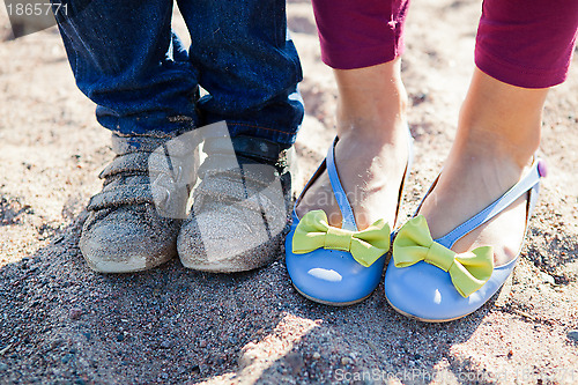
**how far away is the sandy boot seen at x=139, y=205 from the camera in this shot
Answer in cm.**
Around 75.1 cm.

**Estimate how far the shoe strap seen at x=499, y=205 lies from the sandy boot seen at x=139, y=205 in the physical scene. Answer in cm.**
~33.9 cm

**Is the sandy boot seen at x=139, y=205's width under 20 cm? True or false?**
True

